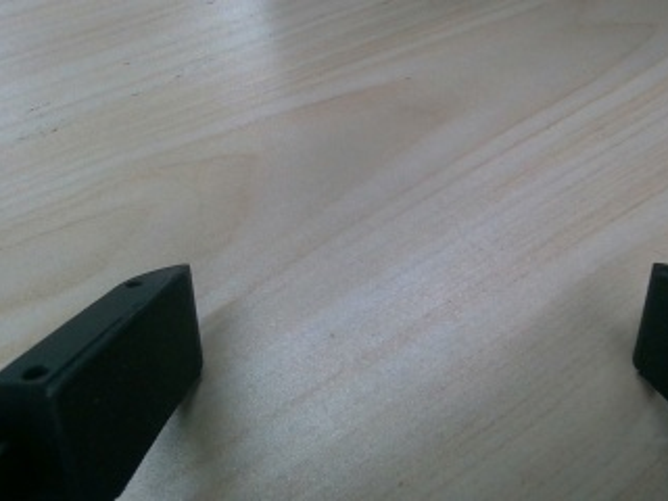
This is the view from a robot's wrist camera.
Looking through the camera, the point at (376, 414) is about 107 millimeters away.
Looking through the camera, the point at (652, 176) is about 132 millimeters away.
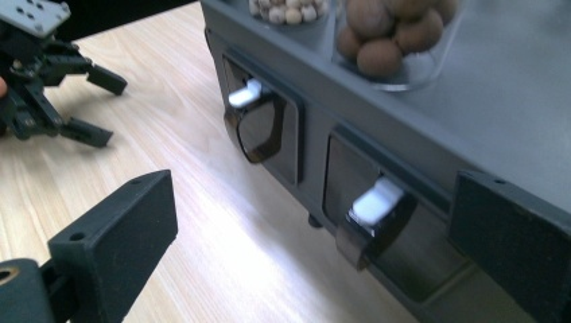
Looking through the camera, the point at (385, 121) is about 115 millimeters away.
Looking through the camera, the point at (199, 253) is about 217 millimeters away.
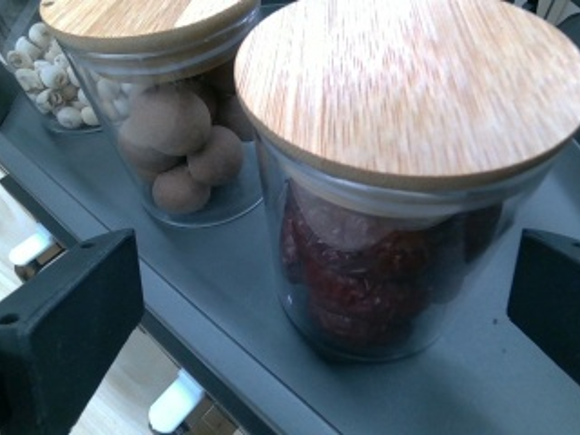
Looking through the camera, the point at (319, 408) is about 116 millimeters away.
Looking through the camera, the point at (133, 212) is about 165 millimeters away.
